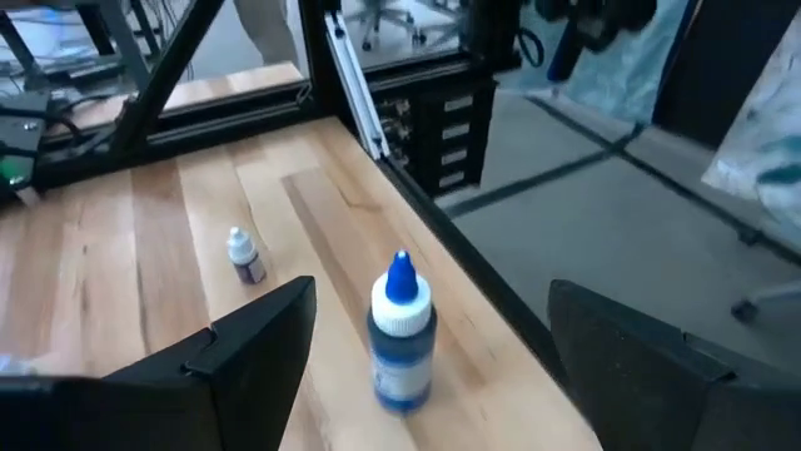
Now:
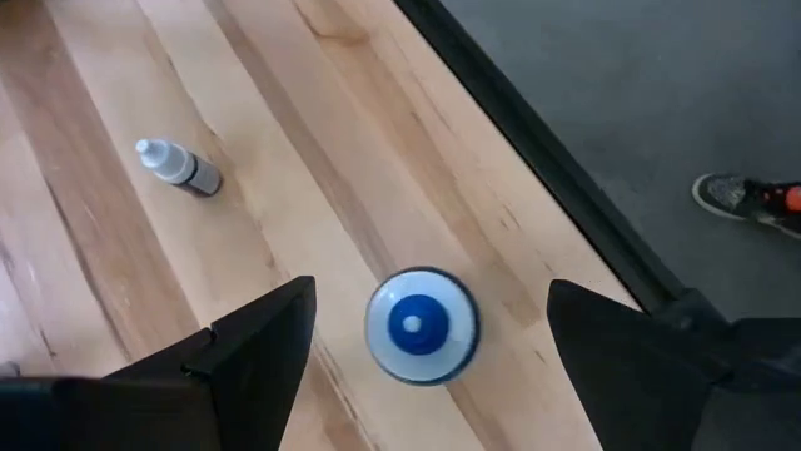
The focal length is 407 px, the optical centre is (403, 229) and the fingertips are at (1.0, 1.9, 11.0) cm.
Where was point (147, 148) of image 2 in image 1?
[236, 232]
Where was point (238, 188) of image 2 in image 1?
[275, 280]
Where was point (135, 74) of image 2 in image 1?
[223, 211]
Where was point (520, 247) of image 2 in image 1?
[472, 338]
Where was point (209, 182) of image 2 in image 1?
[258, 273]
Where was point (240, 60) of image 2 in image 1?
[295, 210]
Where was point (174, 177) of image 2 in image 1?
[241, 258]
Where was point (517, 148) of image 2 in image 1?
[475, 279]
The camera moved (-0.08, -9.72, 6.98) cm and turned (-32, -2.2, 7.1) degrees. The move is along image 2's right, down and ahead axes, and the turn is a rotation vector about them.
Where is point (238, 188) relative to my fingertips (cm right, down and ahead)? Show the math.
Same point in image 1: (275, 280)
Lens distortion: small
With the camera's turn undone = (275, 280) rotated by (32, 2.2, -7.1) degrees = (275, 59)
Parallax in y = 59 - 188 = -129 px
Pixels from centre = 59 - 229 = -170 px
Depth = (focal length * move down - pixels from centre * move ahead) / parallax = (407 * (-9.72) - (-170) * 6.98) / (-129) = (-3956.04 - (-1186.6)) / (-129) = -2769.44 / (-129) = 21.5 cm
Right of the camera = (x - centre x) * depth / focal length = (238 - 403) * 21.5 / 407 = -8.7 cm
Down from the camera = (y - centre y) * depth / focal length = (188 - 229) * 21.5 / 407 = -2.2 cm
From the fingertips = (right, down, depth) - fingertips = (-8.7, -2.2, 21.5) - (1.0, 1.9, 11.0) = (-9.7, -4.1, 10.5) cm
Between the fingers? no
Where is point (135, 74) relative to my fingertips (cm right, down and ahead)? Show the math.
Same point in image 1: (223, 211)
Lens distortion: small
With the camera's turn undone = (223, 211) rotated by (32, 2.2, -7.1) degrees = (193, -19)
Parallax in y = -19 - 74 = -93 px
Pixels from centre = -19 - 229 = -248 px
Depth = (focal length * move down - pixels from centre * move ahead) / parallax = (407 * (-9.72) - (-248) * 6.98) / (-93) = (-3956.04 - (-1731.04)) / (-93) = -2225 / (-93) = 23.9 cm
Right of the camera ≈ -15.9 cm
Down from the camera ≈ -9.2 cm
From the fingertips = (right, down, depth) - fingertips = (-15.9, -9.2, 23.9) - (1.0, 1.9, 11.0) = (-16.9, -11.1, 12.9) cm
Between the fingers? no
